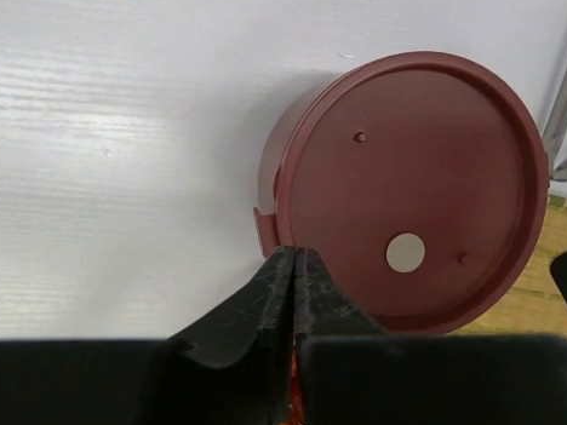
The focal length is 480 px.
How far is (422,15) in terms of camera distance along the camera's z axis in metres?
0.31

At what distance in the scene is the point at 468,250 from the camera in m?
0.25

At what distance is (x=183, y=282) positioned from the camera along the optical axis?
0.31 m

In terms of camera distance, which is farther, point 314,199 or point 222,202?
point 222,202

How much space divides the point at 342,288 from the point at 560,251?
225 mm

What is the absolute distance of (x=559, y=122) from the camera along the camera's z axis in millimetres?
335

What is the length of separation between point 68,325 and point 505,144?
0.28m

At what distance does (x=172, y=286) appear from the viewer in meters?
0.31

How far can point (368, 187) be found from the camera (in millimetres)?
229

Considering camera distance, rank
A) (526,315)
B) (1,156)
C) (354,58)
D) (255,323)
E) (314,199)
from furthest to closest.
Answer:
(526,315) → (354,58) → (1,156) → (314,199) → (255,323)

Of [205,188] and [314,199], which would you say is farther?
[205,188]

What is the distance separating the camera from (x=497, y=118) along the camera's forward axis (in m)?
0.23

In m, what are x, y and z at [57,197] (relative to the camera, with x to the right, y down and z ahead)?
(-0.133, -0.009, 0.288)

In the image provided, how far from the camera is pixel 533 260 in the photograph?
0.36 meters

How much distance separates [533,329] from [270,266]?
0.33 m

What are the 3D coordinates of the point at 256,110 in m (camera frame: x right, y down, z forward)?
(-0.017, -0.064, 0.300)

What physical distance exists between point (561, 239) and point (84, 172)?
346 mm

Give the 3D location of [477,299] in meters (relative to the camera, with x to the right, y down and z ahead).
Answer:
(0.103, 0.046, 0.244)

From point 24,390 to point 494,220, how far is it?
0.25m

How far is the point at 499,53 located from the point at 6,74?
1.032ft

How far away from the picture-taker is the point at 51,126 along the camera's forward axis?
0.920 feet

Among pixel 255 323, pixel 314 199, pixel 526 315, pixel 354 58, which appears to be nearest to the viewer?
pixel 255 323

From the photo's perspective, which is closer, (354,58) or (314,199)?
(314,199)
